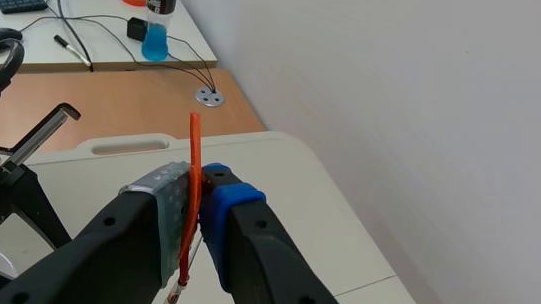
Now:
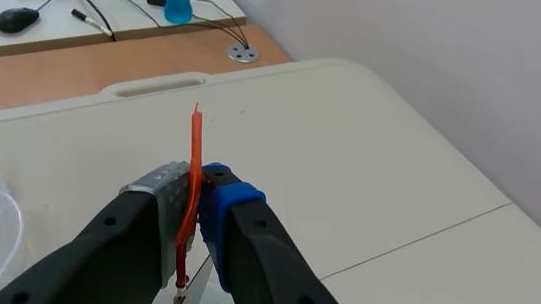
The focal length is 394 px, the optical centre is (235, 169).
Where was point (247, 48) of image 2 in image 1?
[214, 92]
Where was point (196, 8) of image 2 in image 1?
[171, 47]
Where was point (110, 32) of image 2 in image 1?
[89, 62]
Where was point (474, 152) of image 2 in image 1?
[388, 219]
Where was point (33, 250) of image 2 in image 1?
hidden
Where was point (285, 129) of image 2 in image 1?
hidden
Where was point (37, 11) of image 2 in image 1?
[20, 32]
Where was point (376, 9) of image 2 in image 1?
[325, 84]
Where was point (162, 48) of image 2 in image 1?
[136, 83]
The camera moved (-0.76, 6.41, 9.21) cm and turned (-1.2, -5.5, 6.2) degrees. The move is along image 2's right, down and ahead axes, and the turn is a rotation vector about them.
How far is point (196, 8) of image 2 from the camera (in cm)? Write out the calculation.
Same point in image 1: (171, 47)
Lens distortion: small
Without the rotation = (171, 47) rotated by (1.2, 5.5, -6.2) degrees = (196, 45)
Disparity in y = 45 - 8 = 37 px
Pixels from centre = 45 - 169 = -124 px
Depth = (focal length * move down - pixels from centre * move ahead) / disparity = (394 * 6.41 - (-124) * 9.21) / 37 = (2525.54 - (-1142.04)) / 37 = 3667.58 / 37 = 99.1 cm
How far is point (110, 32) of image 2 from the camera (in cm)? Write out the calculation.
Same point in image 1: (89, 62)
Lens distortion: small
Without the rotation = (89, 62) rotated by (1.2, 5.5, -6.2) degrees = (119, 71)
Disparity in y = 71 - 32 = 39 px
Pixels from centre = 71 - 169 = -98 px
Depth = (focal length * move down - pixels from centre * move ahead) / disparity = (394 * 6.41 - (-98) * 9.21) / 39 = (2525.54 - (-902.58)) / 39 = 3428.12 / 39 = 87.9 cm
